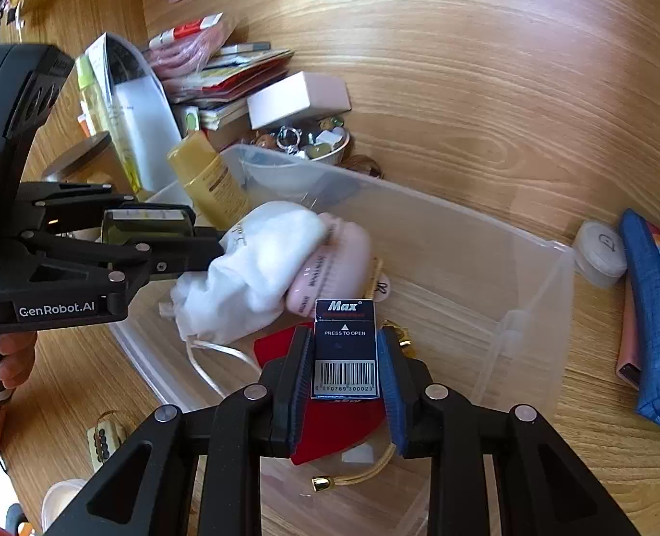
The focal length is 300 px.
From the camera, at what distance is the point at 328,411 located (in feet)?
0.448

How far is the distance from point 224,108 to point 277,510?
1.006 ft

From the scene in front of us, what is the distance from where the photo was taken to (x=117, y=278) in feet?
0.295

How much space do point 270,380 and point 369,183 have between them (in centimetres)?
12.8

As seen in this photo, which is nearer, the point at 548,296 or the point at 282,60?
the point at 548,296

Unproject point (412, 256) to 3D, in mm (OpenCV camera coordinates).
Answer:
(54, -8, 190)

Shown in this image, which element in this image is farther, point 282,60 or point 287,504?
point 282,60

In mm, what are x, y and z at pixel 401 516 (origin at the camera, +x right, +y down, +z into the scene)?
(34, 127, 108)

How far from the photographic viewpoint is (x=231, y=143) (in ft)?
0.893

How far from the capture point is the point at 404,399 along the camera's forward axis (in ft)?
0.245

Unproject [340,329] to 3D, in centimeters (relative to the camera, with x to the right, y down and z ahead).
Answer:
(0.4, 2.6, 12.5)

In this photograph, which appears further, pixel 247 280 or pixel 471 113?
pixel 471 113

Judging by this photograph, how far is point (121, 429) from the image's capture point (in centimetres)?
14.2

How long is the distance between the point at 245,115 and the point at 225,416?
0.276 meters

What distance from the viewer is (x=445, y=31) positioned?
17.7 centimetres

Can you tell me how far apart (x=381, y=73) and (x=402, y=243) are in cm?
17.5

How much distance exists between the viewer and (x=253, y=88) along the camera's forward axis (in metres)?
0.247

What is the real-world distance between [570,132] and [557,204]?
76mm

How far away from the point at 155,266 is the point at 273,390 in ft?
0.273

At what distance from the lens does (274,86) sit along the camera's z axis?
22.3cm

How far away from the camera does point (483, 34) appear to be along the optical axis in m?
0.163

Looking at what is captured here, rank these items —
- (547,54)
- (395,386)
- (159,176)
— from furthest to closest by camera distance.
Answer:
(159,176) → (547,54) → (395,386)

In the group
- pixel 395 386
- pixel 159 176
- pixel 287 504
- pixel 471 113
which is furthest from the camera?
pixel 159 176
